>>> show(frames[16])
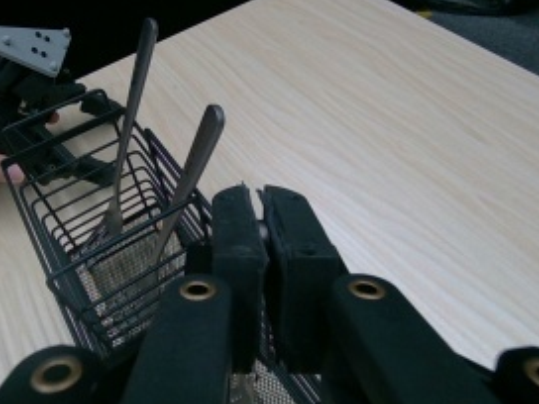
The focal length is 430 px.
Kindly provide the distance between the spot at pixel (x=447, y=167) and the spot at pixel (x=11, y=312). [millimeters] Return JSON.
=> {"estimate_mm": 382}
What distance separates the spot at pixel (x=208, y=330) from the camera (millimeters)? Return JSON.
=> {"estimate_mm": 62}
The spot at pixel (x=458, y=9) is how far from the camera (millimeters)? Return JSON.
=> {"estimate_mm": 1626}
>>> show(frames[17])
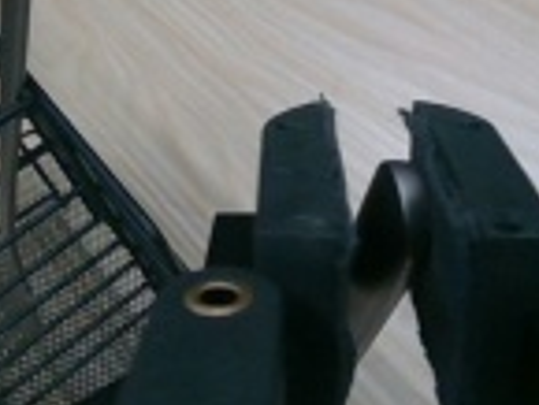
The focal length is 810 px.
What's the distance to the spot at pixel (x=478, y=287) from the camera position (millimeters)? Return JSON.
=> {"estimate_mm": 78}
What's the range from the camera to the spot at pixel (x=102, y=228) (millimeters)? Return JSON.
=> {"estimate_mm": 341}
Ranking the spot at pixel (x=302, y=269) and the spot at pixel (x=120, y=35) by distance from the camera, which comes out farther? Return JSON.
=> {"estimate": "spot at pixel (x=120, y=35)"}
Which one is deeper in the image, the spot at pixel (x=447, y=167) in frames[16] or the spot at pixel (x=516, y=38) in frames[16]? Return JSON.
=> {"estimate": "spot at pixel (x=516, y=38) in frames[16]"}
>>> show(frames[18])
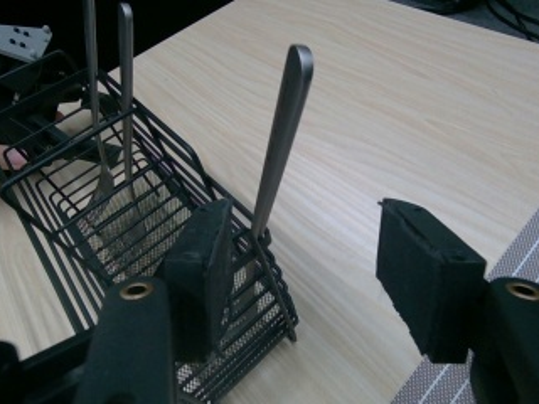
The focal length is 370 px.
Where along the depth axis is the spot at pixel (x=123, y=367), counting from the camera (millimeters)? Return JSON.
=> {"estimate_mm": 51}
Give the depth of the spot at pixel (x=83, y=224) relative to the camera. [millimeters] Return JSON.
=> {"estimate_mm": 327}
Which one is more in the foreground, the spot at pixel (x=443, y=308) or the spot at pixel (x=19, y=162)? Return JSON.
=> {"estimate": "spot at pixel (x=443, y=308)"}
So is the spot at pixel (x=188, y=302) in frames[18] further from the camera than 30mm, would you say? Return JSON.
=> {"estimate": true}
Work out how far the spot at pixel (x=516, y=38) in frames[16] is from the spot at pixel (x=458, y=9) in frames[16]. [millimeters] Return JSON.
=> {"estimate_mm": 221}
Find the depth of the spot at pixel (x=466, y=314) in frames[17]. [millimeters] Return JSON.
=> {"estimate_mm": 80}
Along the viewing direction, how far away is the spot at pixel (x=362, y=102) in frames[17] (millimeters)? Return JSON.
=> {"estimate_mm": 355}
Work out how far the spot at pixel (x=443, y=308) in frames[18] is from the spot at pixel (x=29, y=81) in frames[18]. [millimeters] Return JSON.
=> {"estimate_mm": 377}
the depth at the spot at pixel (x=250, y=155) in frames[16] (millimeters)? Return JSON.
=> {"estimate_mm": 404}
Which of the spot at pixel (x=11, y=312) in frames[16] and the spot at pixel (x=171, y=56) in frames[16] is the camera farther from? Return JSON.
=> {"estimate": "spot at pixel (x=171, y=56) in frames[16]"}
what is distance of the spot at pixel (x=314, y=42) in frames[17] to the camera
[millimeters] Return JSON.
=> {"estimate_mm": 378}
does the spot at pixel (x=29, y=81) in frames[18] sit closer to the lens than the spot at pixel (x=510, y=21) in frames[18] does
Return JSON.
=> {"estimate": true}
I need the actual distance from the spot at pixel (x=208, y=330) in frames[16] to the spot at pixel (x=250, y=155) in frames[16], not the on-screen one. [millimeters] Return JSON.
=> {"estimate_mm": 348}
